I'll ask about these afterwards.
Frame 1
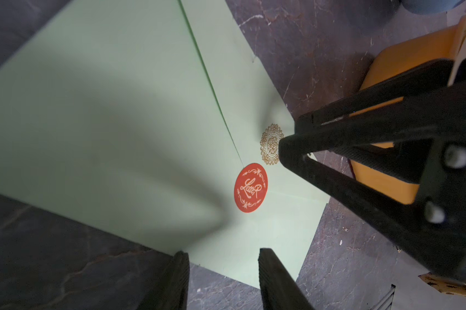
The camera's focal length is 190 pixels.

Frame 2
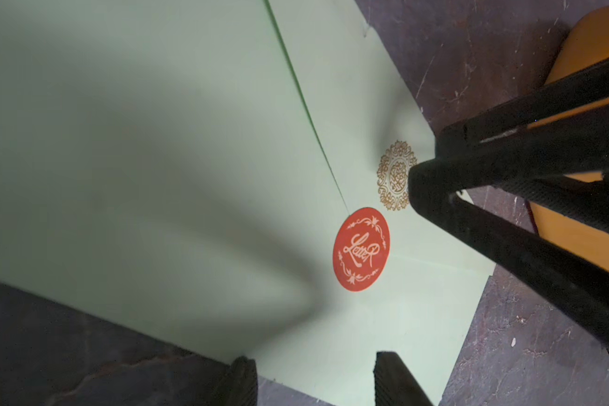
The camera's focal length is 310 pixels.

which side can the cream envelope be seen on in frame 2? Left.
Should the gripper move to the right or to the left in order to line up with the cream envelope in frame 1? Left.
